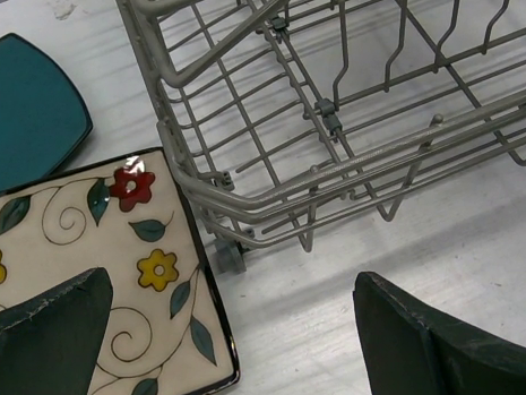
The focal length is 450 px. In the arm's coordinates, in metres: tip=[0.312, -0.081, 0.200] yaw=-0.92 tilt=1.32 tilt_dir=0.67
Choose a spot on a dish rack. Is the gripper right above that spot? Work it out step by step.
Dish rack: at (320, 87)
Going straight down, the gripper lands at: (266, 363)
Offset right in the picture ≈ 0.054 m
Offset up in the picture ≈ 0.239 m
Picture right, in the arm's axes = (cos(yaw), sin(yaw)) = (cos(-0.92), sin(-0.92)) = (0.606, -0.796)
Picture up, in the arm's axes = (-sin(yaw), cos(yaw)) = (0.796, 0.606)
Move = offset right × picture right + offset up × picture up = 0.054 × (0.606, -0.796) + 0.239 × (0.796, 0.606) = (0.223, 0.102) m
Target = tip + move = (0.312, -0.081) + (0.223, 0.102) = (0.535, 0.021) m
Length of the move = √(0.223² + 0.102²) = 0.245 m
Lined up (within 0.02 m)? 0.245 ≥ 0.02, so no
